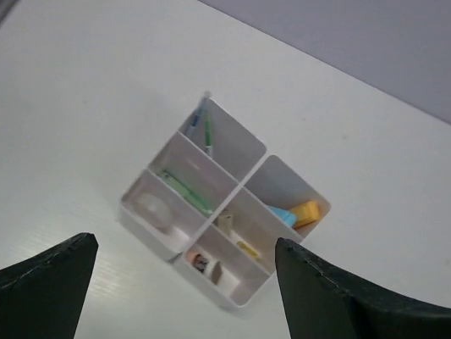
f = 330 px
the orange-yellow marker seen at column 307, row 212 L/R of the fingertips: Right
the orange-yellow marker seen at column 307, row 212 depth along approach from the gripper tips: 15.7 centimeters
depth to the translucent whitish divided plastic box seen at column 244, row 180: 37.4 centimeters
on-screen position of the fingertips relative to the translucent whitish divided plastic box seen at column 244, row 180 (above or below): Below
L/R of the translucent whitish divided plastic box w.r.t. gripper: Right
